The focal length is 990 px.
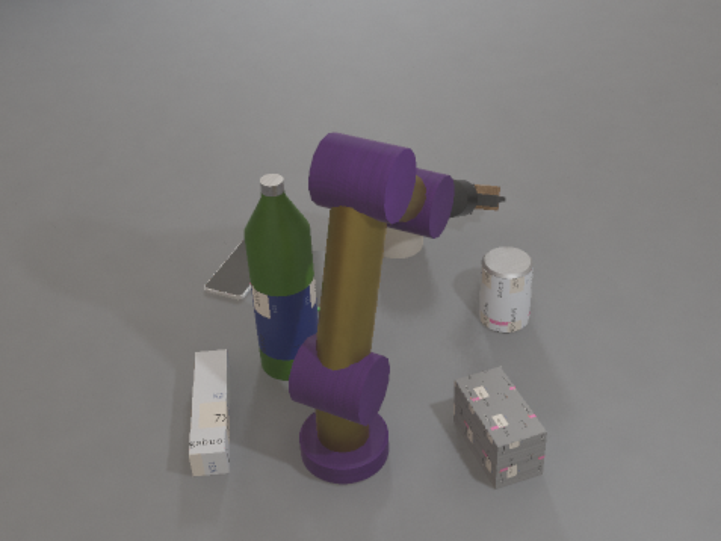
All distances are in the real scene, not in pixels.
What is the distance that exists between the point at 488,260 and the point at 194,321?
459 mm

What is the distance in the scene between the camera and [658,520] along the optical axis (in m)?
1.20

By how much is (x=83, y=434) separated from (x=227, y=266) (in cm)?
38.7

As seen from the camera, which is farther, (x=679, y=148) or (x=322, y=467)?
(x=679, y=148)

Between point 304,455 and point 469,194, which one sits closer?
point 304,455

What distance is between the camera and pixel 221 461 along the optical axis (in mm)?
1263

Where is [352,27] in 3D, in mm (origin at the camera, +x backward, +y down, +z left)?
(-2350, -582, 18)

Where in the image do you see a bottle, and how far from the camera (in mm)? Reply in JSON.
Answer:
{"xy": [280, 277], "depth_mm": 1292}

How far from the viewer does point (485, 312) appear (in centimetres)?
146.1

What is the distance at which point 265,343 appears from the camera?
54.31 inches

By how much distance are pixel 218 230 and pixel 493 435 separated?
69.8 cm

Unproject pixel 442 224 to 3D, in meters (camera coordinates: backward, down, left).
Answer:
(-1.344, -0.063, -0.111)

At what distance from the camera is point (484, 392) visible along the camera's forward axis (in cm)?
126.7

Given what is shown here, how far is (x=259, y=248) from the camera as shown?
127.0cm

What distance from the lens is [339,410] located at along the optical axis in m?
1.19

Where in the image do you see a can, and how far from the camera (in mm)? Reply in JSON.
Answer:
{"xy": [505, 289], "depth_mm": 1415}

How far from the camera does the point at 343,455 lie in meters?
1.25

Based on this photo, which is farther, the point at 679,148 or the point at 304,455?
the point at 679,148

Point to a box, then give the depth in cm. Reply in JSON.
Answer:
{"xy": [499, 426], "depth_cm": 122.0}

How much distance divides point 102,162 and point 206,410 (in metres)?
0.77
